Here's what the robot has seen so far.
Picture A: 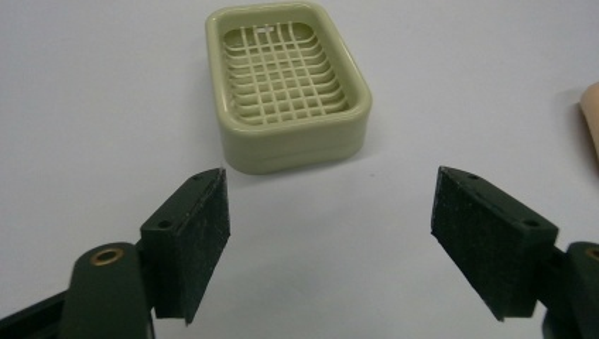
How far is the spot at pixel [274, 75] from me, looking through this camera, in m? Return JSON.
{"answer_m": 0.204}
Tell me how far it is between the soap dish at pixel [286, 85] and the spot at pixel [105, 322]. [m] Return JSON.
{"answer_m": 0.168}
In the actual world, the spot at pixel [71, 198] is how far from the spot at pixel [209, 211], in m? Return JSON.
{"answer_m": 0.129}
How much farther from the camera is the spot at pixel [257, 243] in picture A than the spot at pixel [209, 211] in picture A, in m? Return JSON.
{"answer_m": 0.071}
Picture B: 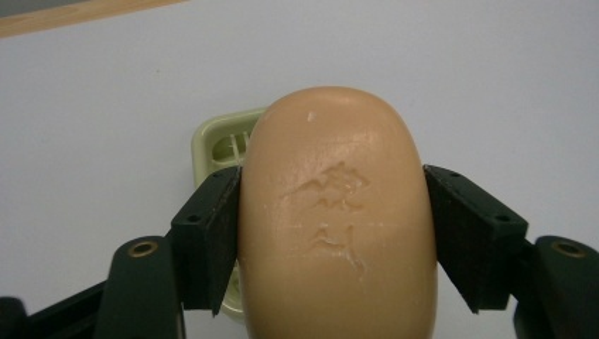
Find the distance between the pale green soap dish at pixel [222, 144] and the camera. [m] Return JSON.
{"answer_m": 0.201}
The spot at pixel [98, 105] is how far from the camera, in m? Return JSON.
{"answer_m": 0.242}
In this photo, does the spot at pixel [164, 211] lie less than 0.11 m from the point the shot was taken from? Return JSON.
{"answer": false}
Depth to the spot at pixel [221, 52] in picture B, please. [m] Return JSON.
{"answer_m": 0.272}
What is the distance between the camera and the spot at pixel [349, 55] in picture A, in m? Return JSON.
{"answer_m": 0.190}
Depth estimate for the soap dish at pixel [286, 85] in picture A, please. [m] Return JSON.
{"answer_m": 0.196}
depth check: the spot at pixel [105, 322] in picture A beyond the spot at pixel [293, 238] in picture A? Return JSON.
{"answer": false}
